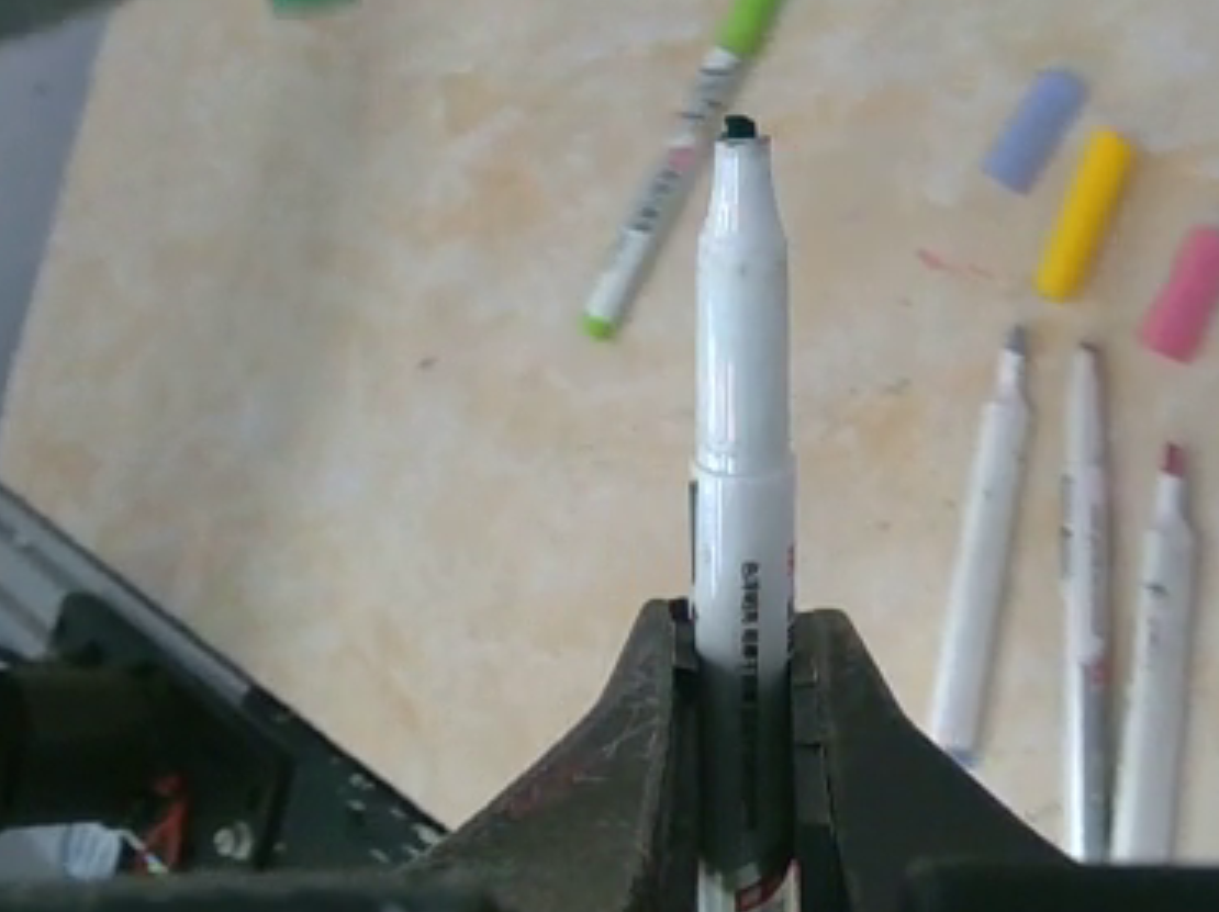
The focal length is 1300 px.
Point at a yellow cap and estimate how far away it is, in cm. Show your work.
Pixel: (1082, 218)
Opposite edges: (1050, 298), (1118, 137)
Size in the image = sqrt((1118 - 1050)**2 + (298 - 137)**2) = 175 px
Real size ~ 4.1 cm
Distance from the camera = focal length * real size / size in the image = 1300 * 4.1 / 175 = 30.5 cm
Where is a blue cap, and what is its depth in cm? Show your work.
Pixel: (1022, 146)
Opposite edges: (1001, 184), (1070, 71)
Size in the image = sqrt((1070 - 1001)**2 + (184 - 71)**2) = 132 px
Real size ~ 3.3 cm
Distance from the camera = focal length * real size / size in the image = 1300 * 3.3 / 132 = 32.5 cm
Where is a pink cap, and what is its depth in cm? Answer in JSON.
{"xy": [1207, 261], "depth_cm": 29.7}
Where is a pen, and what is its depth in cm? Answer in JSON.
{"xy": [746, 406], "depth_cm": 11.5}
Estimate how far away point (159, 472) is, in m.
0.582
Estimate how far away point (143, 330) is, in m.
0.607
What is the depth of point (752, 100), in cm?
39.7
